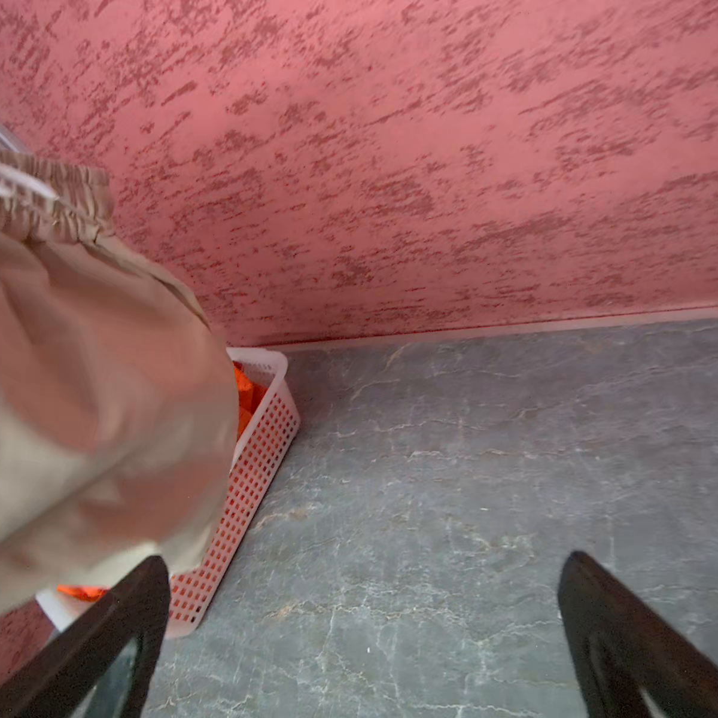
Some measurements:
How far is the basket located at x=264, y=459 beyond where the jaws currently end, along the gripper axis? Use a full sentence.
Answer: The approach-axis offset between the TCP and the basket located at x=264, y=459 is 13.5 in.
Sideways, where's the basket located at x=264, y=459 compared to the fingertips? Use a full sentence.
Answer: The left/right displacement of the basket located at x=264, y=459 relative to the tool tip is 4.6 in left.
